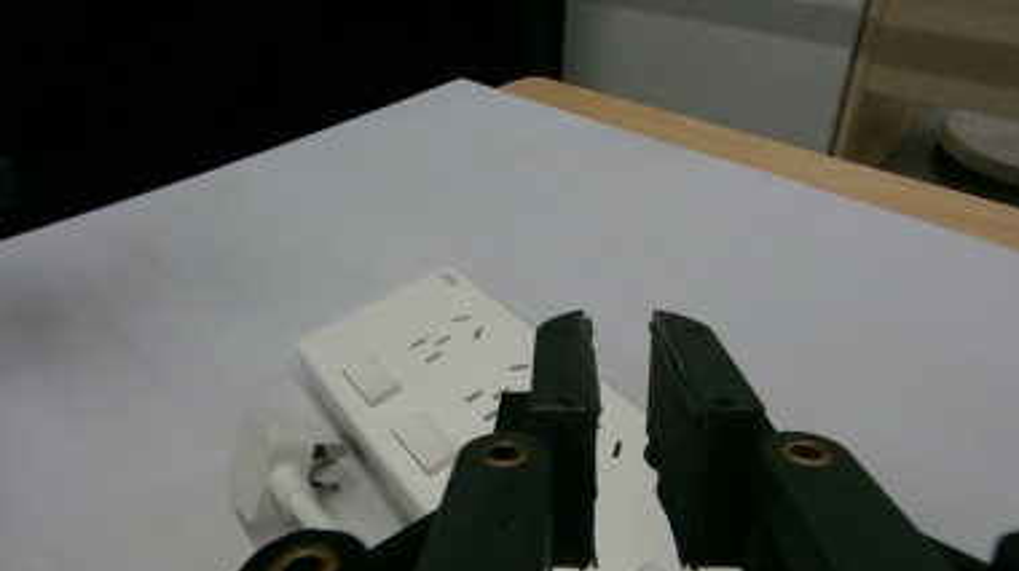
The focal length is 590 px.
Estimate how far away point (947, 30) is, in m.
1.131
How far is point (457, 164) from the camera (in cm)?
44.5
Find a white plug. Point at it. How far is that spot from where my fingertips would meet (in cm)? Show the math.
Where the fingertips would meet: pixel (613, 355), depth: about 11.2 cm
White plug: pixel (277, 451), depth: about 20.0 cm
Ahead = object depth - fingertip depth = 20.0 - 11.2 = 8.8 cm
Right of the fingertips: about -10.9 cm
Down from the fingertips: about 3.9 cm
Distance = sqrt(ahead^2 + right^2 + down^2) = sqrt(8.8^2 + (-10.9)^2 + 3.9^2) = 14.5 cm
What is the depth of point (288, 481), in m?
0.196
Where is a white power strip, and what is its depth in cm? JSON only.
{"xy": [416, 363], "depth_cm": 24.8}
